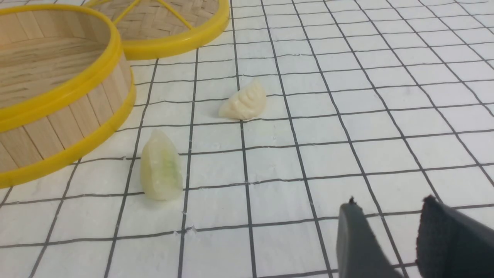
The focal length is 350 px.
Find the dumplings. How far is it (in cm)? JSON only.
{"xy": [161, 166], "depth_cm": 27.6}
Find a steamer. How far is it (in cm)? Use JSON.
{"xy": [65, 91], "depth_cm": 28.2}
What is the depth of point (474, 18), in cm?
49.4
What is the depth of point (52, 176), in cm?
30.3
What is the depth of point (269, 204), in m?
0.272
